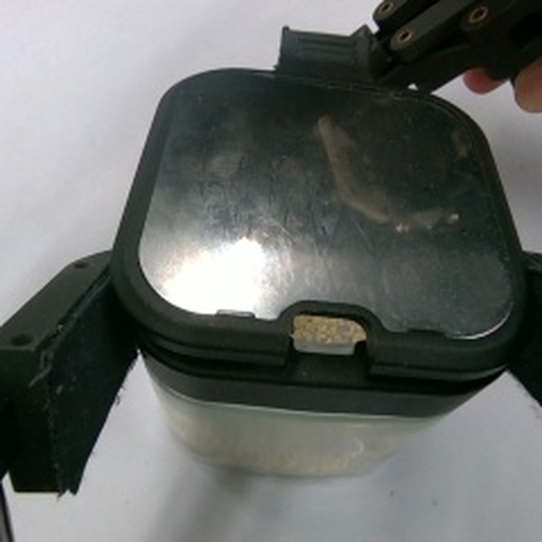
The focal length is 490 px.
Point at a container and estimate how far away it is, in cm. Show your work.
Pixel: (319, 278)
Endpoints: (113, 252), (521, 305)
Size in the image = √((521 − 113)² + (305 − 252)²) = 411 px
Physical size ≈ 6.9 cm
Distance from the camera = focal length × physical size / size in the image = 490 × 6.9 / 411 = 8.2 cm
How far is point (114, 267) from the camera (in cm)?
8.3
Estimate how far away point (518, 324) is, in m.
0.081
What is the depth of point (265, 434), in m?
0.101
